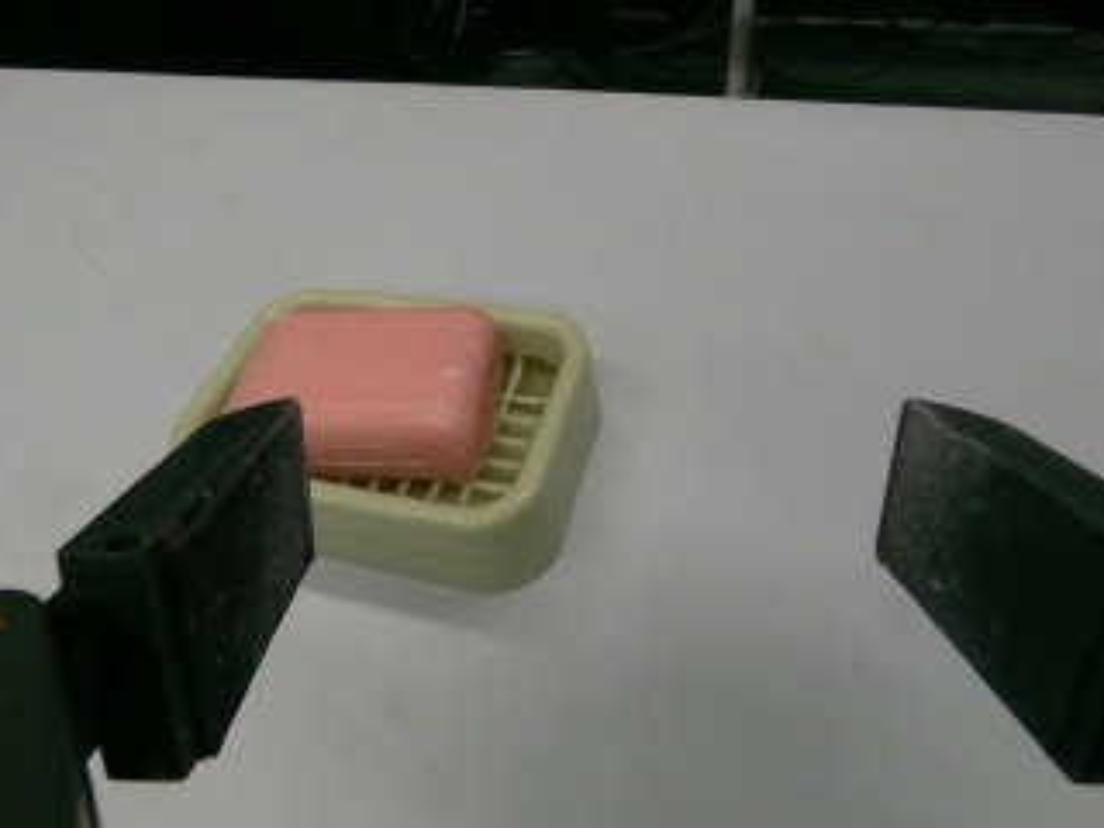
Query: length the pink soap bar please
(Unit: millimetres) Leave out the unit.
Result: 78
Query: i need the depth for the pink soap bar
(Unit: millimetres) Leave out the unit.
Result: 218
